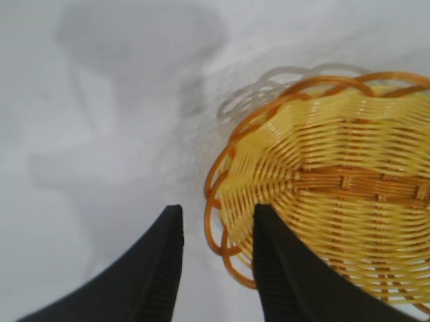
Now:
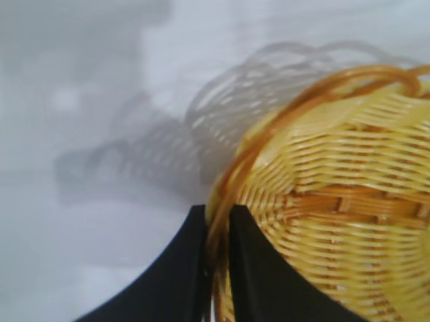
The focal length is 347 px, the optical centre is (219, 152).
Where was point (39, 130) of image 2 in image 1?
[165, 123]
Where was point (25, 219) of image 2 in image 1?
[164, 185]
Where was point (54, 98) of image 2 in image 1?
[171, 101]
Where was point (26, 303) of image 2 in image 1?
hidden
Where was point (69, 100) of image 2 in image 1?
[180, 100]
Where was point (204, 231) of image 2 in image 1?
on the gripper
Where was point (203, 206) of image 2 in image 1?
on the gripper
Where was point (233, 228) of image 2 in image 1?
on the gripper
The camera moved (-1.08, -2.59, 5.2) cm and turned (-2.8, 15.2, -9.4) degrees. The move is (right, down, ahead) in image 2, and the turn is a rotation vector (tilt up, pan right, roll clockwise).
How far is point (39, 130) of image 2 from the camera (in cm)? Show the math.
Same point in image 1: (165, 123)
Lens distortion: small
With the camera's turn undone = (165, 123) rotated by (2.8, -15.2, 9.4) degrees = (72, 86)
Parallax in y = 86 - 130 = -44 px
Pixels from centre = 86 - 152 = -66 px
Depth = (focal length · move down - pixels from centre · move ahead) / parallax = (347 · (-2.59) - (-66) · 5.2) / (-44) = (-898.73 - (-343.2)) / (-44) = -555.53 / (-44) = 12.6 cm
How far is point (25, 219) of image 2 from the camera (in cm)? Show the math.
Same point in image 1: (164, 185)
Lens distortion: small
With the camera's turn undone = (164, 185) rotated by (2.8, -15.2, 9.4) degrees = (60, 152)
Parallax in y = 152 - 219 = -67 px
Pixels from centre = 152 - 152 = 0 px
Depth = (focal length · move down - pixels from centre · move ahead) / parallax = (347 · (-2.59) - 0 · 5.2) / (-67) = (-898.73 - 0) / (-67) = -898.73 / (-67) = 13.4 cm
